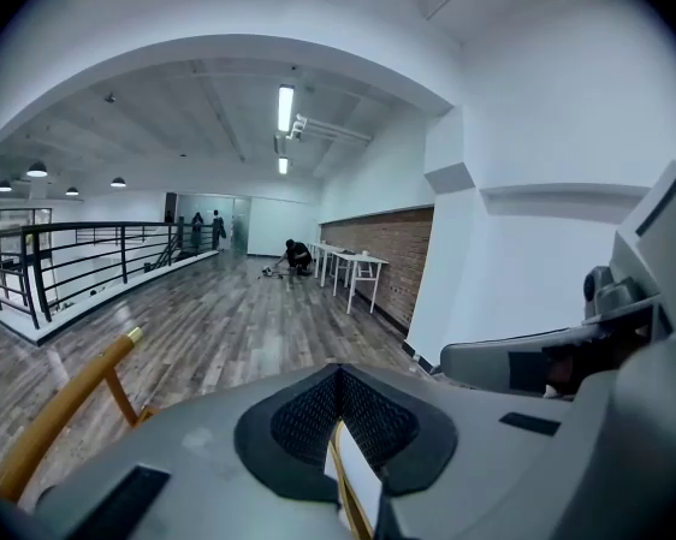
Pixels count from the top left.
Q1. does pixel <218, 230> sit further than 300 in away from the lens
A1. No.

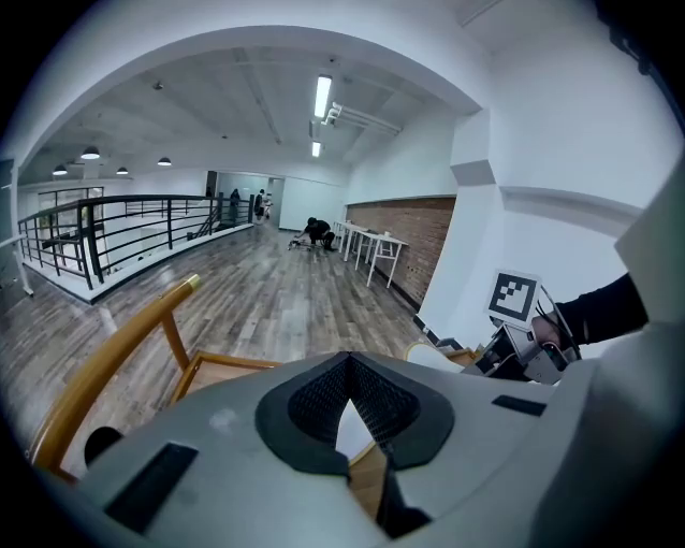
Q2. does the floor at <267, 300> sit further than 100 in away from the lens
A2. No.

